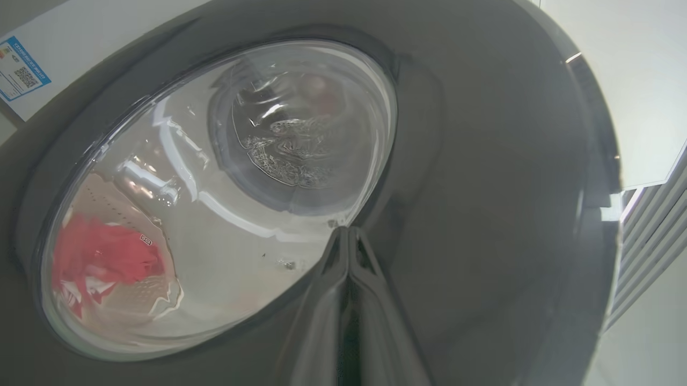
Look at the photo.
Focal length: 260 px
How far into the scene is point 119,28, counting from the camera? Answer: 308 mm
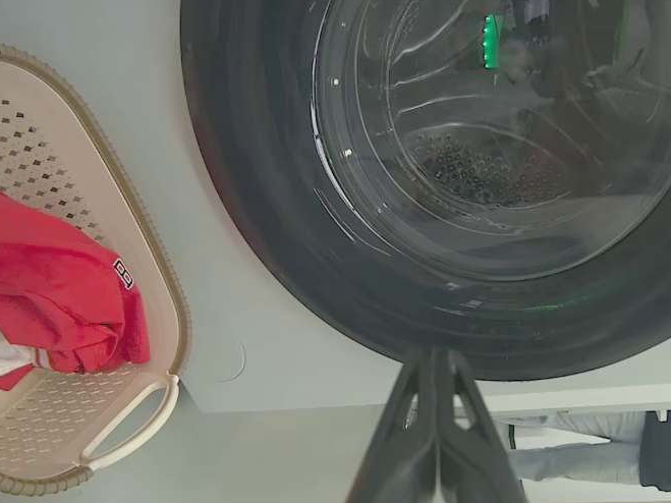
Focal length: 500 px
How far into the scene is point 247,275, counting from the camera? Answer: 512 mm
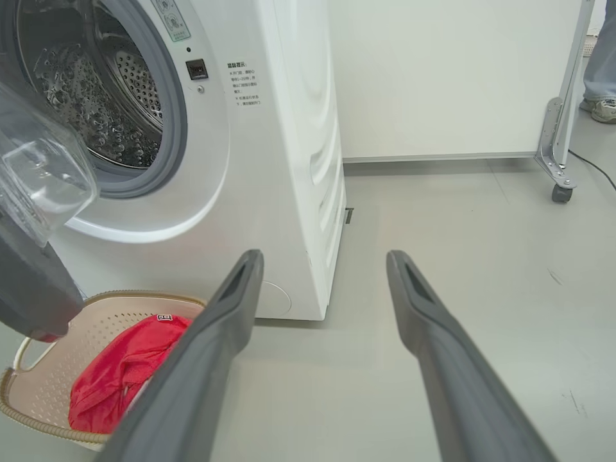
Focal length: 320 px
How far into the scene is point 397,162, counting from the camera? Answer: 1095 mm
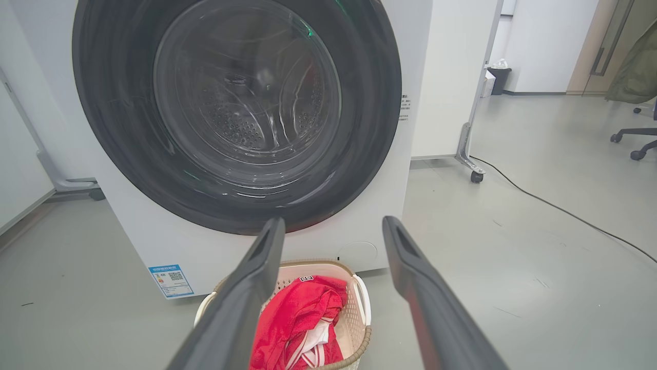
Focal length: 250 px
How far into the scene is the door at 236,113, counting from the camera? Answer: 458 mm
